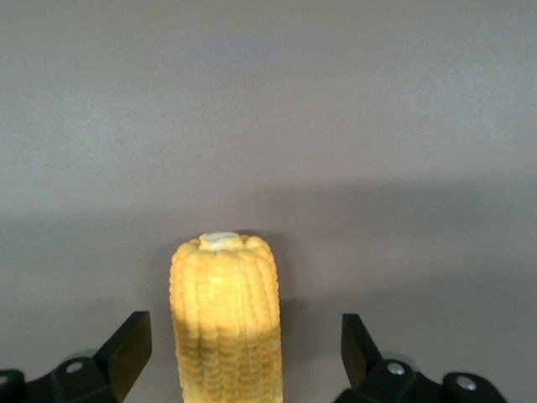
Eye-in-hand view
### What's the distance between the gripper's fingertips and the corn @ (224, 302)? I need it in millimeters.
33 millimeters

